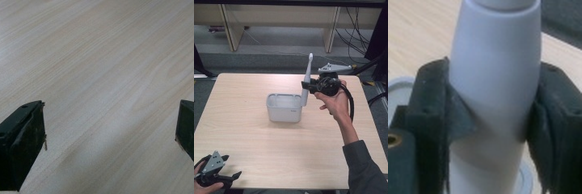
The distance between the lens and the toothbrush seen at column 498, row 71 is 83 mm.
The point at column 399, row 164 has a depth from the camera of 64 mm.
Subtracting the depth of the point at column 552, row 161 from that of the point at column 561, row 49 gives 397 mm.
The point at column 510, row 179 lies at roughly 120 mm from the camera.
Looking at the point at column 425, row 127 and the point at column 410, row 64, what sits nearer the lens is the point at column 425, row 127.
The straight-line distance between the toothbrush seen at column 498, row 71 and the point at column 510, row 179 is 51 mm.
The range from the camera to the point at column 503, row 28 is 77 mm.
